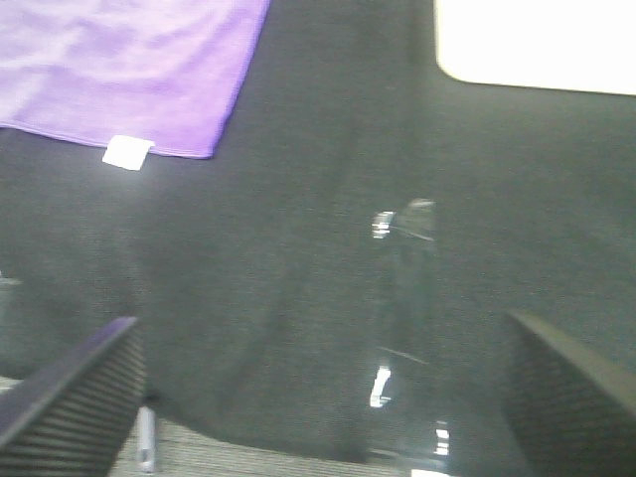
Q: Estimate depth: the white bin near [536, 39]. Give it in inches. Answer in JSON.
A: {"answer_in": 20.0}
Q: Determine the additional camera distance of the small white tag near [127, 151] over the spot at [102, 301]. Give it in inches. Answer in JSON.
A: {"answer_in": 2.9}
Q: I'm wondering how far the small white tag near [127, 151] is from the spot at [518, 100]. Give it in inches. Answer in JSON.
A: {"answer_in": 13.8}
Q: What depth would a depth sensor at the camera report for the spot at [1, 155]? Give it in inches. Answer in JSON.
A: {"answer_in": 16.3}
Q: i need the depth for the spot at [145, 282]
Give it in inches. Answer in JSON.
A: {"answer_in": 14.0}
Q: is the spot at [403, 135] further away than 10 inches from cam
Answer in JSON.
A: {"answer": true}
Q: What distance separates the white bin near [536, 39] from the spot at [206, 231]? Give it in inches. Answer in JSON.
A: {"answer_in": 15.1}
